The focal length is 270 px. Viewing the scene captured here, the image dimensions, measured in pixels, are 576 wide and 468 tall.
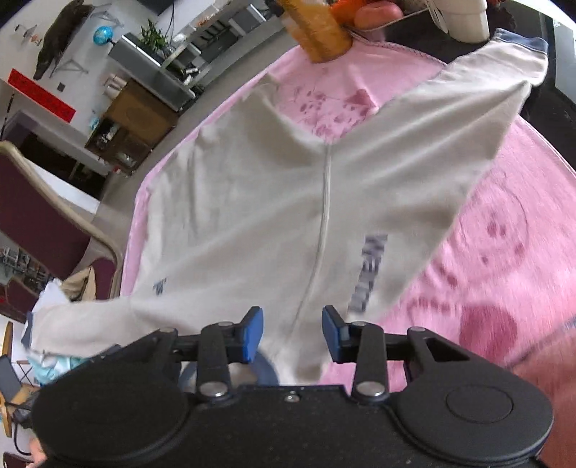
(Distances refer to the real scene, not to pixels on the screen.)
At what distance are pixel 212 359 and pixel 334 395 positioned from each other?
0.035 m

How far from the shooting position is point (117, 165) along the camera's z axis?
2.117 metres

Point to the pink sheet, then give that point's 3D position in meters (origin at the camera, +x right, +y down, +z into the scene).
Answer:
(504, 201), at (0.168, -0.038, 0.163)

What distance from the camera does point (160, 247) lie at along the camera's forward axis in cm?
42.8

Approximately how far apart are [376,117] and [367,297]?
0.188 meters

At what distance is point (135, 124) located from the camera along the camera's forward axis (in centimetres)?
183.9

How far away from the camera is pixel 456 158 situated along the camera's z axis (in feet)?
0.646

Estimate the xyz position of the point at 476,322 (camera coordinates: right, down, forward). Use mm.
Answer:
(124, 50, 147)

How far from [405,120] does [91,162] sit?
4206 mm

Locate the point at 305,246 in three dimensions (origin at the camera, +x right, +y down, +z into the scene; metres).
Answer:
(0.011, -0.003, 0.257)

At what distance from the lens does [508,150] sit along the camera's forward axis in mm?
170

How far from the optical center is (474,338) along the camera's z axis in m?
0.144

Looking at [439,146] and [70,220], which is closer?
[439,146]

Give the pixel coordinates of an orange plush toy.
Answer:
(347, 10)

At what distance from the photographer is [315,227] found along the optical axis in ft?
0.848

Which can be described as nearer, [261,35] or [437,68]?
[437,68]

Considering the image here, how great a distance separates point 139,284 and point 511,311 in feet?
1.688

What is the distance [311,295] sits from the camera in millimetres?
231

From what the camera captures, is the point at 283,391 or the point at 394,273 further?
the point at 394,273
